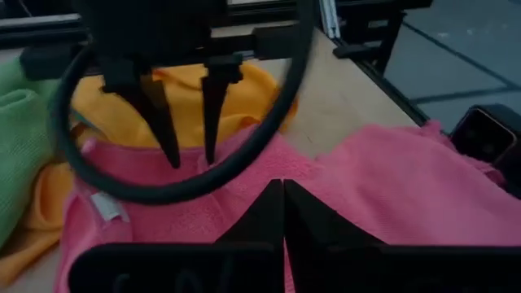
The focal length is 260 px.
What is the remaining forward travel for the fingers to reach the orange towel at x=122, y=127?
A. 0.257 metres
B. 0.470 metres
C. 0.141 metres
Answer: C. 0.141 metres
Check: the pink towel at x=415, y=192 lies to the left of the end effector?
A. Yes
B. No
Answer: B. No
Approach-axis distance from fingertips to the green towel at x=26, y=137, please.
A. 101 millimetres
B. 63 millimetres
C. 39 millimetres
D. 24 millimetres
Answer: A. 101 millimetres
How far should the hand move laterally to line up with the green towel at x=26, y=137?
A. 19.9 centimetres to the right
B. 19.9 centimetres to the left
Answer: B. 19.9 centimetres to the left
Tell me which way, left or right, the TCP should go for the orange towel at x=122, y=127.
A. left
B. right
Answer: A. left
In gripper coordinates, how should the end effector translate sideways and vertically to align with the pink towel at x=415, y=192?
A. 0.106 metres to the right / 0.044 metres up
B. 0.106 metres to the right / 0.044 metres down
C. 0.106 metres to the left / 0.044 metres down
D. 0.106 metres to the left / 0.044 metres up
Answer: B. 0.106 metres to the right / 0.044 metres down
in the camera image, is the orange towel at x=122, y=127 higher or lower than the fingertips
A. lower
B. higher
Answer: B. higher
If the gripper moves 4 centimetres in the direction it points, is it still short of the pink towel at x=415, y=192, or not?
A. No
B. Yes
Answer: B. Yes
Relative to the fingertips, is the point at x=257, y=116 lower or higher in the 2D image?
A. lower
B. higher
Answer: B. higher
